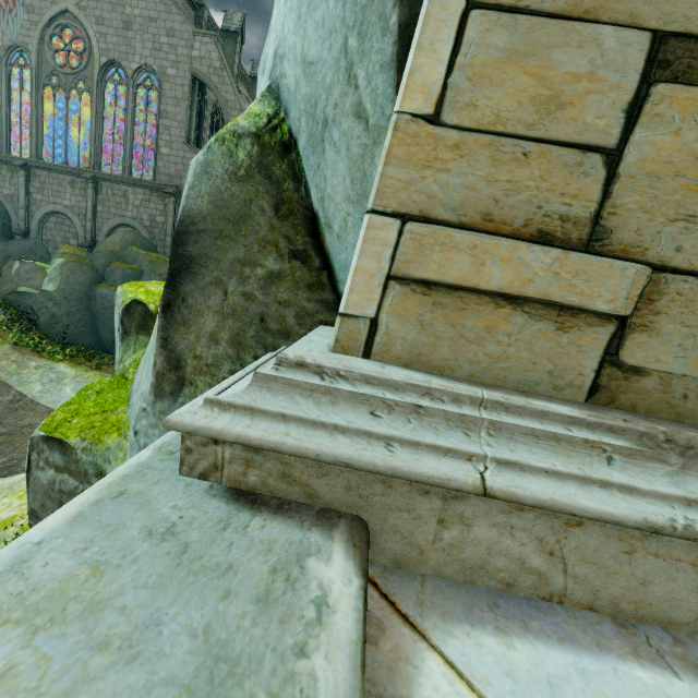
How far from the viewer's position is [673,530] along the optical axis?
85cm

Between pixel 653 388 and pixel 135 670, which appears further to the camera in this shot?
pixel 653 388

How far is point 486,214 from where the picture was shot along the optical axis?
1.12 meters

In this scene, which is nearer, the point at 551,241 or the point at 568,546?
the point at 568,546

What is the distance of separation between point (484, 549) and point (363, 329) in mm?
724

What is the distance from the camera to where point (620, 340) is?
1134mm

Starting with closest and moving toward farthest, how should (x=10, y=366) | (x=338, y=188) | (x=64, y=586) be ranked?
(x=64, y=586) < (x=338, y=188) < (x=10, y=366)

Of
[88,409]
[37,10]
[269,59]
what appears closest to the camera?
[269,59]

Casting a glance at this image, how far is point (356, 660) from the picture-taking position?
60 cm

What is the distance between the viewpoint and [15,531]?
6.91 m

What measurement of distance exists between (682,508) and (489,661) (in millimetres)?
629

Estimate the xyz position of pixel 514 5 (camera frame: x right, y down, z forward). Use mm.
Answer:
(502, -1041, 1060)

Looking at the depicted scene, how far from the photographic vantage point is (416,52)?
1091mm

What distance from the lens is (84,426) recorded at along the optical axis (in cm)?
250

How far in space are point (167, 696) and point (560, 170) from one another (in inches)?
59.9

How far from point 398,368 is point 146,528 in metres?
0.80

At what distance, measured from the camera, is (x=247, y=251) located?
1849 mm

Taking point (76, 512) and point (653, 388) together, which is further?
point (653, 388)

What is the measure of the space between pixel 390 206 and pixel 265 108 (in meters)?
1.59

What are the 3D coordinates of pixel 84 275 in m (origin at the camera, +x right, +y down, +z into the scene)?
(-15.85, -4.41, 20.92)

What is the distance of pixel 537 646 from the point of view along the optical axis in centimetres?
82

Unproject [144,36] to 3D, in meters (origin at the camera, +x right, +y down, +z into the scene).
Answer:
(-12.87, -19.67, 21.97)

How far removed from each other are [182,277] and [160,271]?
2320 cm
